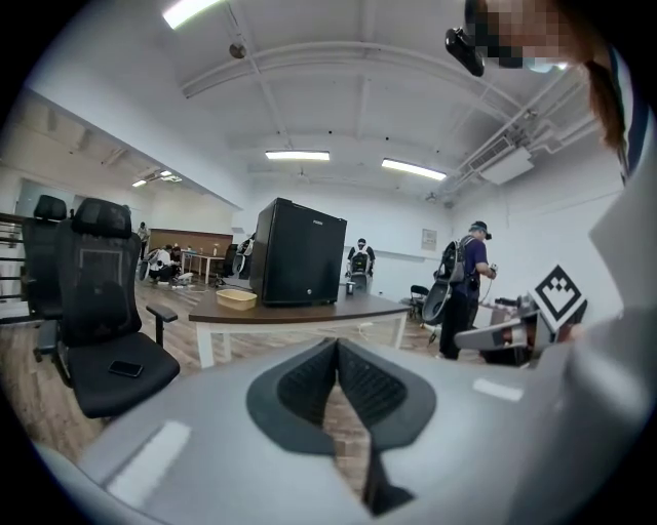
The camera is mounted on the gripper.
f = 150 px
how far behind the surface at <228, 327>, depth-wise, is the surface at <209, 146>? Round it. Say it as you would aloud.
one hundred sixty-two centimetres
Which one's further back, the surface at <229, 312> or the surface at <399, 324>?
the surface at <399, 324>
Of the surface at <259, 154> and the surface at <452, 150>, which lies nearer to the camera?
the surface at <452, 150>
For this image, determine the depth of the surface at <242, 217>. Round it. Say it as you would aloud.
three hundred ninety-seven centimetres
Tell me the distance between the surface at <259, 154> and the surface at <228, 327>. Round it. Say it as you would aloud.
four hundred two centimetres
